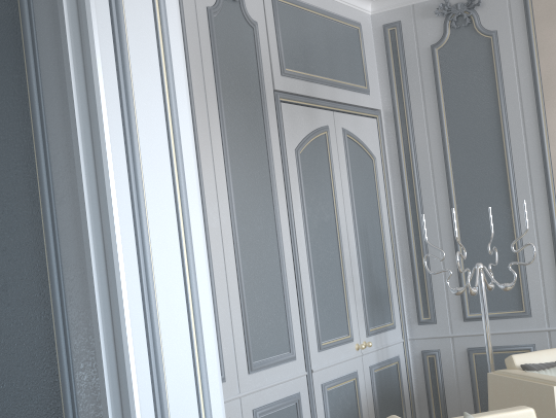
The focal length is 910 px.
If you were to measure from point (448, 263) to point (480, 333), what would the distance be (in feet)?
1.49

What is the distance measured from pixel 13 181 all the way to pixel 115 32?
40 centimetres

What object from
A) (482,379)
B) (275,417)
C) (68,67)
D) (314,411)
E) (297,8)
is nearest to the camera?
(68,67)

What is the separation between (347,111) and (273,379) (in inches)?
67.7

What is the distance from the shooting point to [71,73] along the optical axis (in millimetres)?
1968

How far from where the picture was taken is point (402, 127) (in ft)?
18.1

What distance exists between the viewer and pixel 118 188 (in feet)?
6.46

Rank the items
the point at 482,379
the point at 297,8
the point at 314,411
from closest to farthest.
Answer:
1. the point at 314,411
2. the point at 297,8
3. the point at 482,379

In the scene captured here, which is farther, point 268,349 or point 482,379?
point 482,379

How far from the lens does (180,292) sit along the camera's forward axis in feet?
6.88

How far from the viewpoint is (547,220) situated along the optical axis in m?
5.06

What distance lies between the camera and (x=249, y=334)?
4.08 m

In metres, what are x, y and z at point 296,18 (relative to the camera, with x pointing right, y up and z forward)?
(0.10, 1.00, 4.84)

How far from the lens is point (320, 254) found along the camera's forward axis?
4735 mm

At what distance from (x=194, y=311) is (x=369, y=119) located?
11.5 ft

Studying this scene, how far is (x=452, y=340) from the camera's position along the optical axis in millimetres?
5371

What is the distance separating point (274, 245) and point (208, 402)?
2.29 meters

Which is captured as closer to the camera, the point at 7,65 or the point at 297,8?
the point at 7,65

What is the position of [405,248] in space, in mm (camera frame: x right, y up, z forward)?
(778, -242, 5522)

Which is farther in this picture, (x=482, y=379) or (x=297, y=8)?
(x=482, y=379)

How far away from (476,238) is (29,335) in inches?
144

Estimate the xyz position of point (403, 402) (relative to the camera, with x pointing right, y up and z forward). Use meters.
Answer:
(0.74, -1.14, 5.33)

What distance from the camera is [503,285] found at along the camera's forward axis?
466 cm
